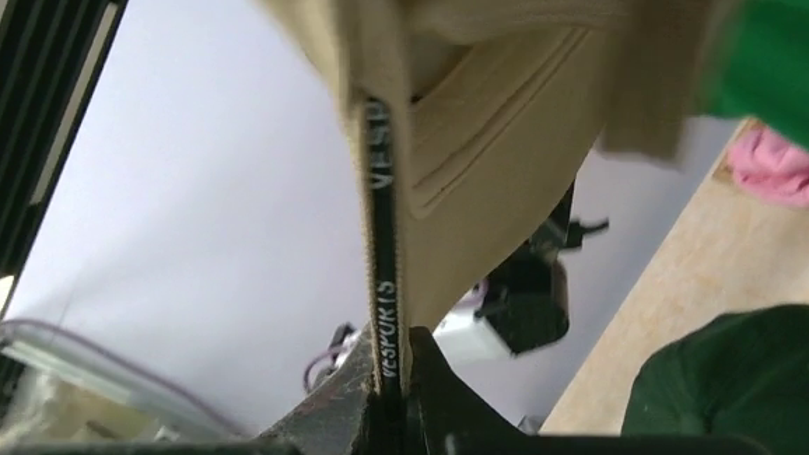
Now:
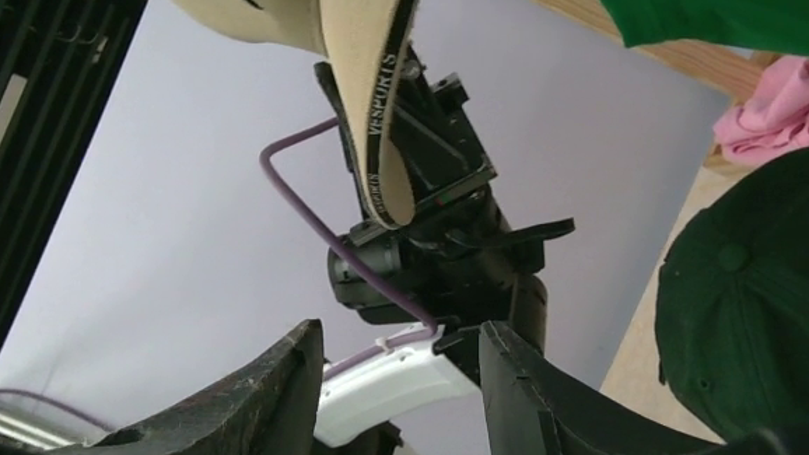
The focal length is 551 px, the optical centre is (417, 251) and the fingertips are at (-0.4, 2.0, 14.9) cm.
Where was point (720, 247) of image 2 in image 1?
[684, 411]
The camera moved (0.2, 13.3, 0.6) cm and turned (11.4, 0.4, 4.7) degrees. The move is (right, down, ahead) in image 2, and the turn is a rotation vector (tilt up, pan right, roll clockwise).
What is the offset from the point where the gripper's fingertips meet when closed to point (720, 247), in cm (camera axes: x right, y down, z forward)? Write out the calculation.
Same point in image 1: (684, 411)
Lens distortion: small
With the camera's turn undone = (684, 411) rotated by (-11.4, -0.4, -4.7) degrees = (718, 513)
Disparity in y = 513 − 247 = 266 px
Pixels from centre = 513 − 251 = 262 px
Depth = (focal length × move down − pixels from centre × move ahead) / disparity = (551 × 13.3 − 262 × 0.6) / 266 = (7328.3 − 157.2) / 266 = 7171.1 / 266 = 27.0 cm
Right of the camera ≈ 15.0 cm
Down from the camera ≈ -0.2 cm
Offset = (right, down, depth) − fingertips = (15.0, -0.2, 27.0) − (-0.4, 2.0, 14.9) = (15.4, -2.2, 12.1) cm
Between the fingers? no
